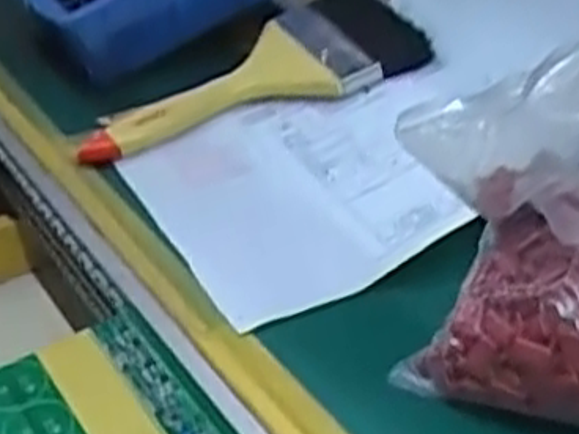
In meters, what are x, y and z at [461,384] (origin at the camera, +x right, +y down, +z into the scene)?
(0.071, 0.069, 0.427)

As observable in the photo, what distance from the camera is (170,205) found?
61.3 cm

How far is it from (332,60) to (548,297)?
0.243 m

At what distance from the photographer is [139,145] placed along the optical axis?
61.3 centimetres

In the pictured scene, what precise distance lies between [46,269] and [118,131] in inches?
5.58

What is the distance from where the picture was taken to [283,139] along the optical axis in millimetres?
597

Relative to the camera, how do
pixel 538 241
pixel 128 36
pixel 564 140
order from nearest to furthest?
pixel 564 140 < pixel 538 241 < pixel 128 36

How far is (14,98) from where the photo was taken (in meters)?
0.705

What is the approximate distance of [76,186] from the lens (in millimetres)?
634

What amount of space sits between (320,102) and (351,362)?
18.9 centimetres

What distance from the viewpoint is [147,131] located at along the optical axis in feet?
2.003

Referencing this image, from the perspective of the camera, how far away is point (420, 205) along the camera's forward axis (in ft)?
1.693

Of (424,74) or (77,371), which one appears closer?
(77,371)

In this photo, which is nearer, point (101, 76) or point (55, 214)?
point (55, 214)

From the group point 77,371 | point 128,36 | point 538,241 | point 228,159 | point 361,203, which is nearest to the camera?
point 538,241

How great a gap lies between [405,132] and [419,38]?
208mm

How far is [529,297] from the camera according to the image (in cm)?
41.0

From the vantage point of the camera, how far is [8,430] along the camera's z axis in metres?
0.462

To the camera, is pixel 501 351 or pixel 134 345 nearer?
pixel 501 351

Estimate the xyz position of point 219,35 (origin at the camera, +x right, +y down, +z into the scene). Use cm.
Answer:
(-4.9, -12.7, 71.9)

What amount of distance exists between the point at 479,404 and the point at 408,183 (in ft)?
0.461

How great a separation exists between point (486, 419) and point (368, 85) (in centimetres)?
23.0

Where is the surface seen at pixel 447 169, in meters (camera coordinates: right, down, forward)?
(0.063, -0.019, 0.407)
